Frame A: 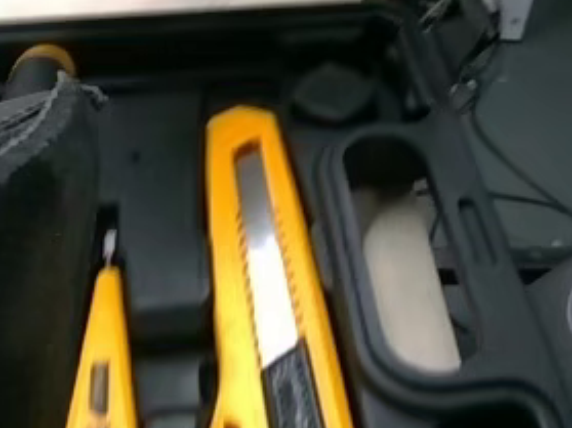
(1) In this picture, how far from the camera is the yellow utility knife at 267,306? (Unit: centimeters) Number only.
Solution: 22.1
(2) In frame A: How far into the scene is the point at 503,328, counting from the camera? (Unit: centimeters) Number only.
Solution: 21.5
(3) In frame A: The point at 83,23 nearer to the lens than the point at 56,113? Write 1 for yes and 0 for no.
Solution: 0
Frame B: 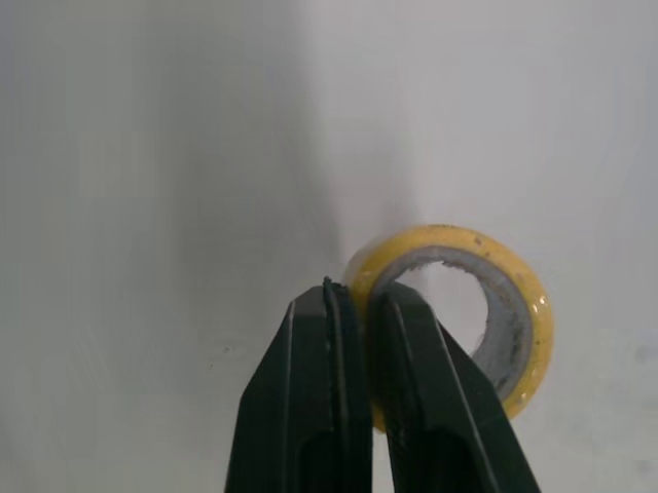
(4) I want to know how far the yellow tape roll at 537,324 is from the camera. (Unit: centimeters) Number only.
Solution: 8.6
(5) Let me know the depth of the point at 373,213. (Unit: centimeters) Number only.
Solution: 13.5
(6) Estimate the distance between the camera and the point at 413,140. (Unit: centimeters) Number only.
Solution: 13.1
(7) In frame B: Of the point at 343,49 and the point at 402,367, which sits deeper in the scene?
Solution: point at 343,49
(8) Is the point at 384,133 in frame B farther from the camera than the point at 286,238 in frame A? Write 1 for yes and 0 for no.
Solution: 0
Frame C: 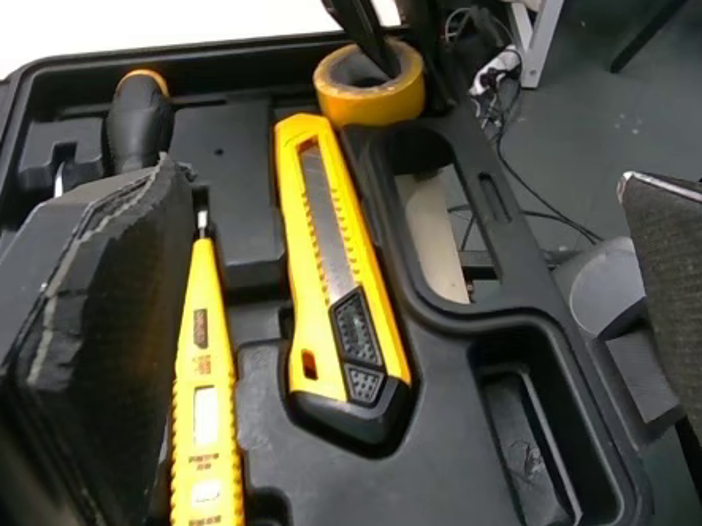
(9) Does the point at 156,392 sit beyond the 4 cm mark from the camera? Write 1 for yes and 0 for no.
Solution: 1
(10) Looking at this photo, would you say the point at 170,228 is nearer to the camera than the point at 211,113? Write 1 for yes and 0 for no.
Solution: 1
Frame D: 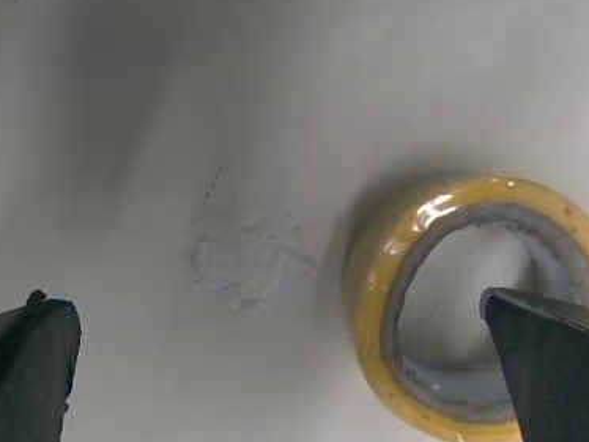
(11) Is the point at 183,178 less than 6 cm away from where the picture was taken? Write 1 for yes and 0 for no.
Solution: 0
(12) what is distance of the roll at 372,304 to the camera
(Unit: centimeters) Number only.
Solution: 10.8
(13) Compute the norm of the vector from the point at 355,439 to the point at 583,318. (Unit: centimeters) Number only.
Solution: 5.7
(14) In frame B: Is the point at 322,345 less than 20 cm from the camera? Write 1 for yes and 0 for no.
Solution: 1
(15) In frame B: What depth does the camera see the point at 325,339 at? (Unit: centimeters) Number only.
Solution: 6.9
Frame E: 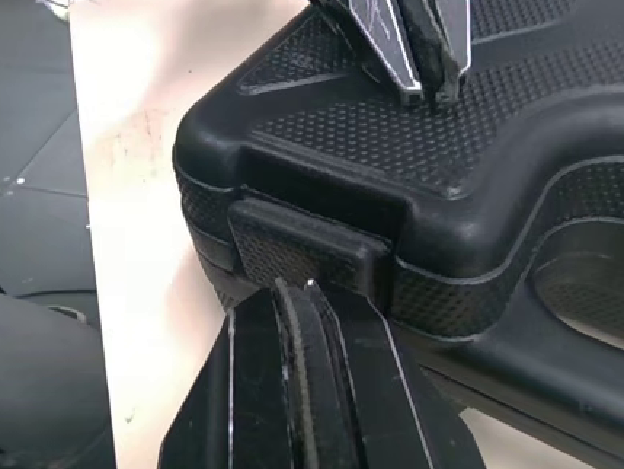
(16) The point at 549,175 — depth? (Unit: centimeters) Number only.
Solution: 9.9
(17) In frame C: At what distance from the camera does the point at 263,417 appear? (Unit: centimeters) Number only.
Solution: 18.5
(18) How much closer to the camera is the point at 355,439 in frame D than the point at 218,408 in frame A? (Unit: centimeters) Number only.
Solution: 8.1
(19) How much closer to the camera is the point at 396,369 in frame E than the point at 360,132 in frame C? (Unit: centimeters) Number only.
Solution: 17.8
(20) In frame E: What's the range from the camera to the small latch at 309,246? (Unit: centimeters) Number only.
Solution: 10.3
